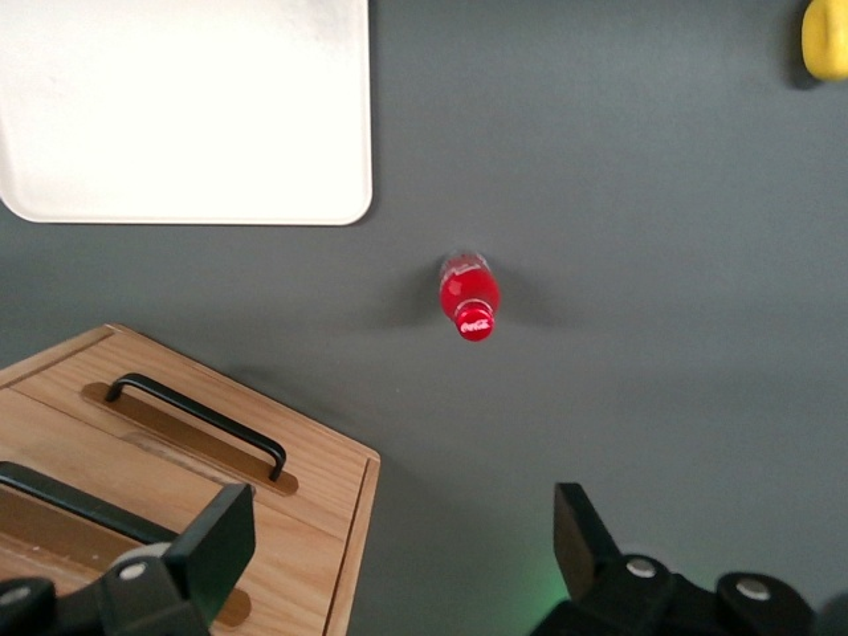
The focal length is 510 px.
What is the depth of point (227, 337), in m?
0.565
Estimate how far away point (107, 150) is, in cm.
50.5
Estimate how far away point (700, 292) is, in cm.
55.2
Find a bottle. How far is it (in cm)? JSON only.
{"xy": [469, 294], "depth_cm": 41.0}
